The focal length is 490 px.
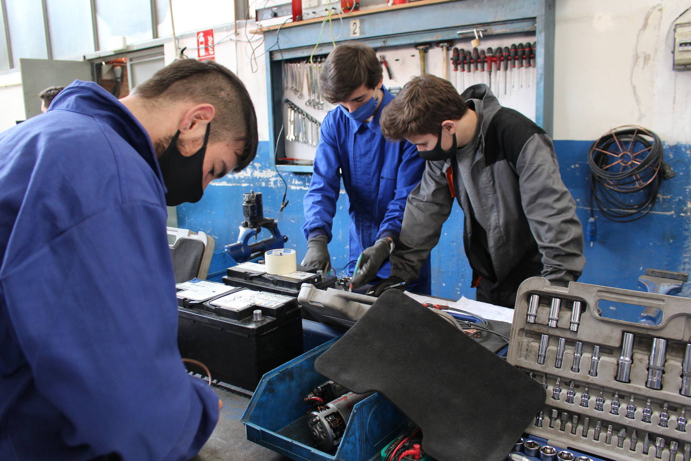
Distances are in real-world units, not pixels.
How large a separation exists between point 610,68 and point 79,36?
474 centimetres

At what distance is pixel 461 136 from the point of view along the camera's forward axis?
5.22 ft

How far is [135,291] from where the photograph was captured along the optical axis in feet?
1.77

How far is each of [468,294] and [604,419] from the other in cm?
212

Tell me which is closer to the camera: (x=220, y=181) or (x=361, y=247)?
(x=361, y=247)

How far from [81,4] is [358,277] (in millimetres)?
4639

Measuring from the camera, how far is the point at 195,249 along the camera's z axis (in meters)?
2.03

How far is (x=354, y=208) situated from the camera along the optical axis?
2.14m

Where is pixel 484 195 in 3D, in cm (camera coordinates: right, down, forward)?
(45, -11, 161)

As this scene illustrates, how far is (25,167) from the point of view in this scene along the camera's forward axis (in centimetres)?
55

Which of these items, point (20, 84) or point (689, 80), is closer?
point (689, 80)

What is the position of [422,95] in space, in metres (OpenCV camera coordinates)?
(0.23, -0.41, 1.50)

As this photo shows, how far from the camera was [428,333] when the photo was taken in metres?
1.01

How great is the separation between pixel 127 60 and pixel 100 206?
4.59m

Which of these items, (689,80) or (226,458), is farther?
(689,80)

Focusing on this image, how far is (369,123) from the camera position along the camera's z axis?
6.40ft

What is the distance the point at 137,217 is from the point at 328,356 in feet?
1.82

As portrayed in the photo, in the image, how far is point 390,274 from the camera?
1.84 metres

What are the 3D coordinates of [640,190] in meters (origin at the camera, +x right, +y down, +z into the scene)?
(1.41, -0.19, 2.37)

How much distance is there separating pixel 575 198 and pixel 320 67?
1792 mm

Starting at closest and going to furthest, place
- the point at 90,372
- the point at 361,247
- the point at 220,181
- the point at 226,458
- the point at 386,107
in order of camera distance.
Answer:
the point at 90,372
the point at 226,458
the point at 386,107
the point at 361,247
the point at 220,181

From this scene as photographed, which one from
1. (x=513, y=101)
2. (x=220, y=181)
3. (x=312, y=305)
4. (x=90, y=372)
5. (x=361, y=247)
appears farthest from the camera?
(x=220, y=181)

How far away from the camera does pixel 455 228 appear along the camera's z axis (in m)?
2.97
